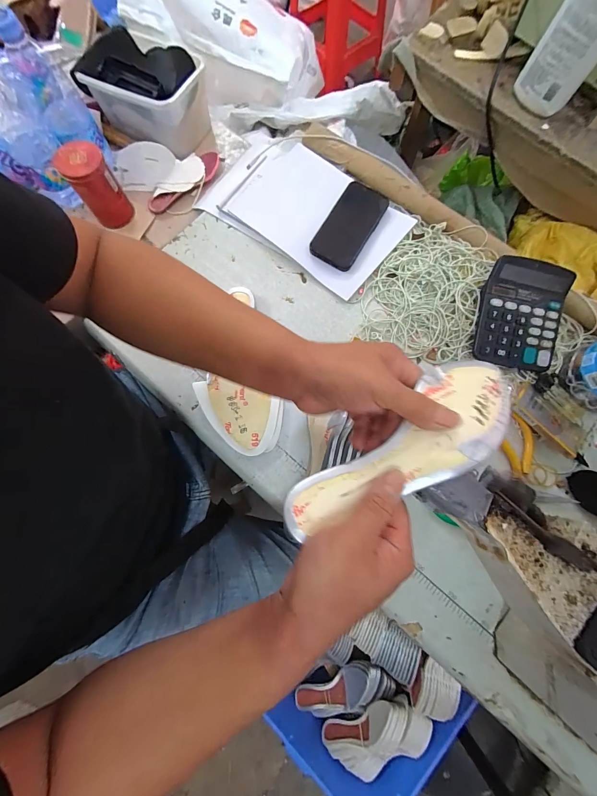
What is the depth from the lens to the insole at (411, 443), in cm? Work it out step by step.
Edges: (300, 543), (494, 365)
Physical span parallel to the image plane ≈ 22.2 cm
Span in the image = √((494 − 300)² + (543 − 365)²) = 263 px
Focal length ≈ 310 px
Distance from the camera = focal length × physical span / span in the image = 310 × 22.2 / 263 = 26.2 cm
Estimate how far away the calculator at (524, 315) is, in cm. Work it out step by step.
Edges: (535, 259), (503, 368)
Physical span parallel to the image plane ≈ 16.0 cm
Span in the image = √((535 − 503)² + (368 − 259)²) = 114 px
Distance from the camera = focal length × physical span / span in the image = 310 × 16.0 / 114 = 43.5 cm
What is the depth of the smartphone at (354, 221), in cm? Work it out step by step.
Edges: (372, 189), (325, 263)
Physical span parallel to the image plane ≈ 14.2 cm
Span in the image = √((372 − 325)² + (263 − 189)²) = 88 px
Distance from the camera = focal length × physical span / span in the image = 310 × 14.2 / 88 = 50.0 cm
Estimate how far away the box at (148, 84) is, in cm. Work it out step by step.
Edges: (86, 50), (210, 131)
Physical span parallel to the image plane ≈ 26.1 cm
Span in the image = √((210 − 86)² + (131 − 50)²) = 148 px
Distance from the camera = focal length × physical span / span in the image = 310 × 26.1 / 148 = 54.7 cm
